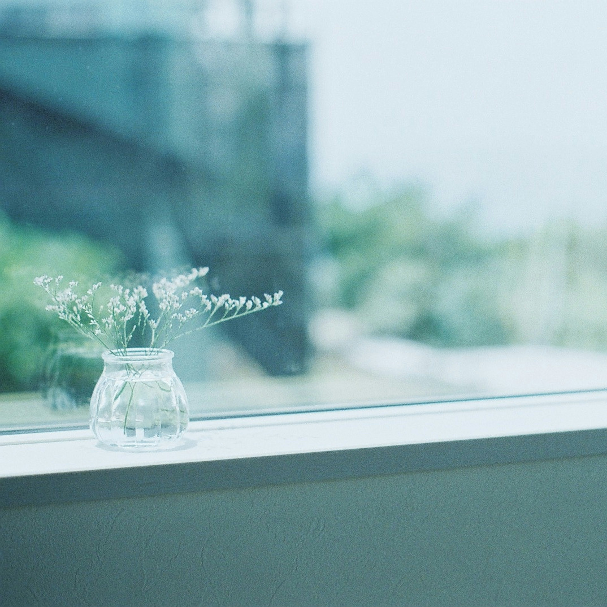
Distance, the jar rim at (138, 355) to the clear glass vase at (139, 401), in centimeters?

approximately 4.0 centimeters

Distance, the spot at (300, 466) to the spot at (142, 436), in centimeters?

approximately 11.7 centimeters

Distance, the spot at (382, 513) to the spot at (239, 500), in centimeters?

approximately 11.1 centimeters

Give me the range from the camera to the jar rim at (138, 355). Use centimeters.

approximately 76.8 centimeters

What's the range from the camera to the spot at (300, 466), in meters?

approximately 0.737 meters

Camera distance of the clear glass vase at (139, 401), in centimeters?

approximately 74.5 centimeters

